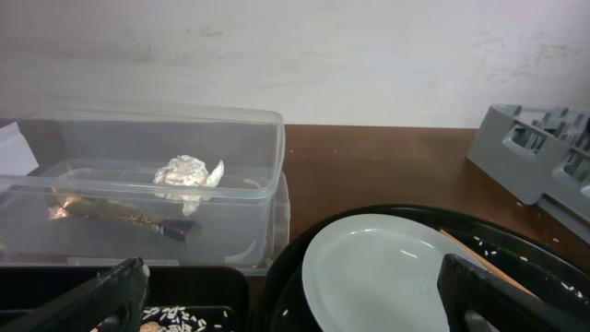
the plate seen at (375, 253) left-right offset relative to the gripper: Right by 8.8cm
TCP approach distance the plate seen at (375, 253): 18.2cm
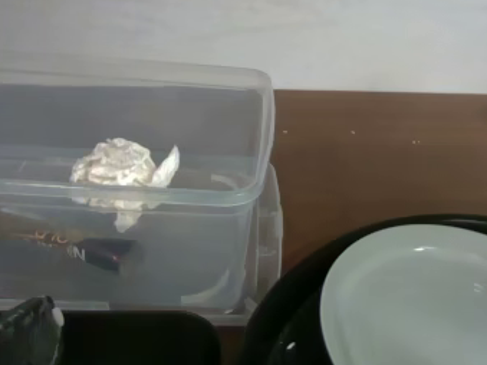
the plate seen at (425, 288) left-right offset relative to the gripper: Right by 9.6cm
TCP approach distance the plate seen at (425, 288): 18.4cm
